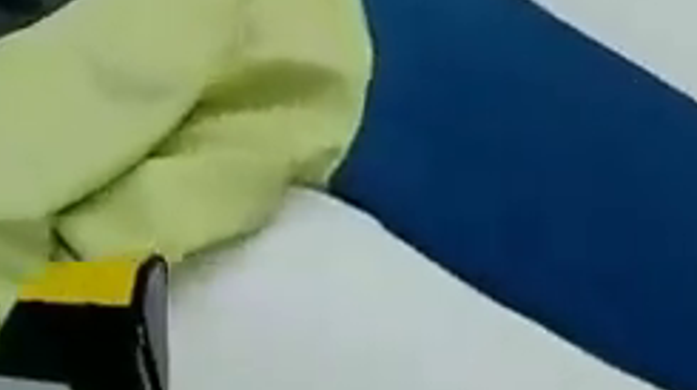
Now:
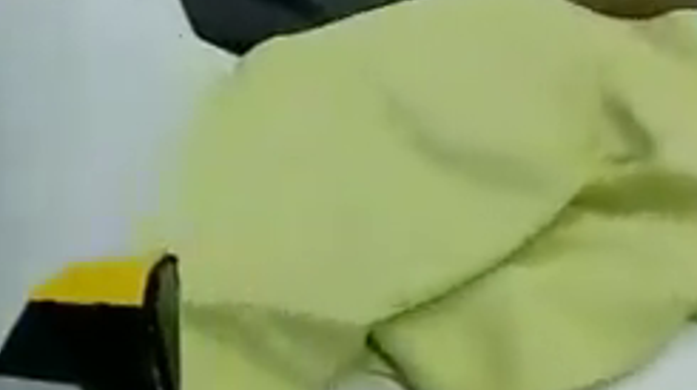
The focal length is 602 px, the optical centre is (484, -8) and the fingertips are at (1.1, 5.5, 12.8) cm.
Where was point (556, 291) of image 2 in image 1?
[186, 174]
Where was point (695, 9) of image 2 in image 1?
out of view
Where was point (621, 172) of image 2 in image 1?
[238, 71]
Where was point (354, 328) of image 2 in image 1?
[38, 221]
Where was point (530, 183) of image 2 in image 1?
[169, 95]
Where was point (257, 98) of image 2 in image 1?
out of view
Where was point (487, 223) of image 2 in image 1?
[136, 130]
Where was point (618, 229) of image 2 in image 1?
[241, 119]
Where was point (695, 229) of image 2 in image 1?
[306, 110]
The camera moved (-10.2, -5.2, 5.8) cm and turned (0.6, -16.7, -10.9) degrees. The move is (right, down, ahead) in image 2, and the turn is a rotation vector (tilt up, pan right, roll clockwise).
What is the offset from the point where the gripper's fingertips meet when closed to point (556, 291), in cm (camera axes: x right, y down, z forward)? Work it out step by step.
Same point in image 1: (186, 174)
Lens distortion: too large to triangulate
Depth ≈ 21.5 cm
Right of the camera ≈ 2.8 cm
Down from the camera ≈ 11.7 cm
Offset = (right, down, depth) - fingertips = (2.8, 11.7, 21.5) - (1.1, 5.5, 12.8) = (1.7, 6.2, 8.7) cm
If I closed now, would that point be between the fingertips? no
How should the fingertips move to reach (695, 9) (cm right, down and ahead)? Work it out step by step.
Same point in image 1: out of view, so can't triangulate
Depth ≈ 34.1 cm
Right of the camera ≈ 12.4 cm
Down from the camera ≈ 1.0 cm
Offset = (right, down, depth) - fingertips = (12.4, 1.0, 34.1) - (1.1, 5.5, 12.8) = (11.3, -4.5, 21.3) cm
If I closed now, would that point be between the fingertips? no
